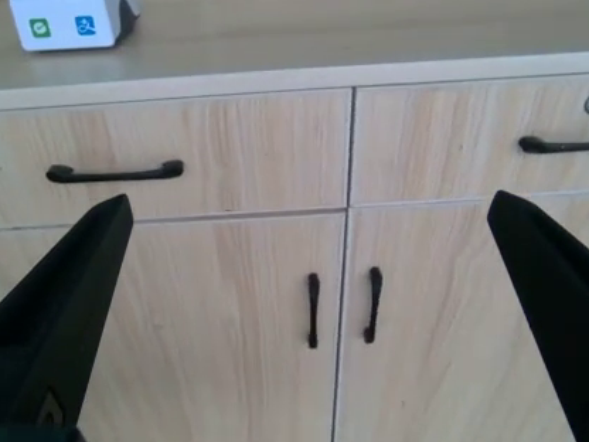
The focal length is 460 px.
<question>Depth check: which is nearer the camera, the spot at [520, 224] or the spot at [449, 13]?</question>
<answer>the spot at [520, 224]</answer>
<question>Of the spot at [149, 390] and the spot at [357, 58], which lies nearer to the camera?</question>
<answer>the spot at [357, 58]</answer>
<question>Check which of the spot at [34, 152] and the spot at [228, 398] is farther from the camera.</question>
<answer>the spot at [228, 398]</answer>
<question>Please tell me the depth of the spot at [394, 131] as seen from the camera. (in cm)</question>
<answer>roughly 45.9 centimetres</answer>
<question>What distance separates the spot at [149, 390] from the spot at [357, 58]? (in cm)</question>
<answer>roughly 57.4 centimetres</answer>
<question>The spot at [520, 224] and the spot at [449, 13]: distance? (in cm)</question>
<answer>roughly 49.4 centimetres</answer>
